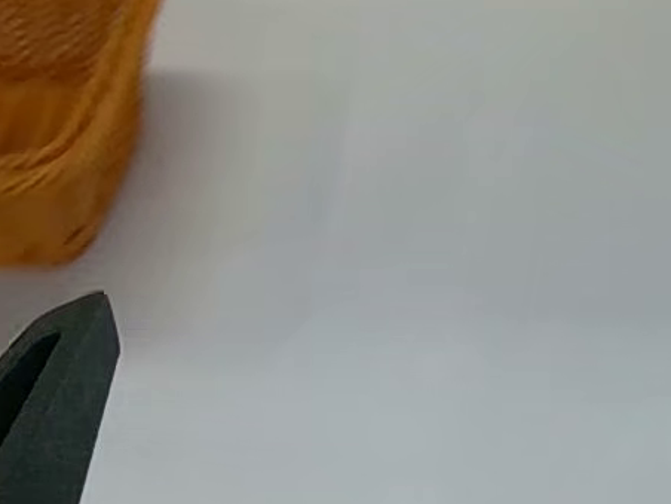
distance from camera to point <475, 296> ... 42.4 cm
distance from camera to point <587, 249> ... 43.7 cm
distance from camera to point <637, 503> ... 34.5 cm
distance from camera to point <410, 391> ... 39.1 cm
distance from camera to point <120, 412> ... 39.9 cm
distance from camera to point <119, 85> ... 44.0 cm
